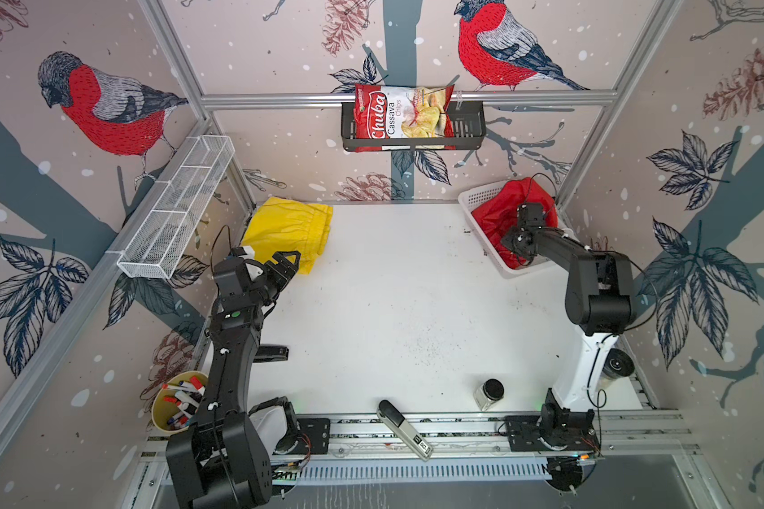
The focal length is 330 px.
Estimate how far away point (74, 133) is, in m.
0.603
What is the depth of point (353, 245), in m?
1.097
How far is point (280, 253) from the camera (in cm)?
75.0
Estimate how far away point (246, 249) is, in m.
0.774
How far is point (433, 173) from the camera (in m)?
1.221
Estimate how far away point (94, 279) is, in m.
0.605
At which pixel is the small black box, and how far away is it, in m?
(280, 353), 0.841 m
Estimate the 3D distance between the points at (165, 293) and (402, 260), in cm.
66.5
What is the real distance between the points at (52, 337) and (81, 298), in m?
0.071
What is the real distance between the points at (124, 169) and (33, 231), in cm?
22.2
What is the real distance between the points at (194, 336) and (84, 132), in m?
0.577
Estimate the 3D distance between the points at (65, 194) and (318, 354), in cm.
62.6
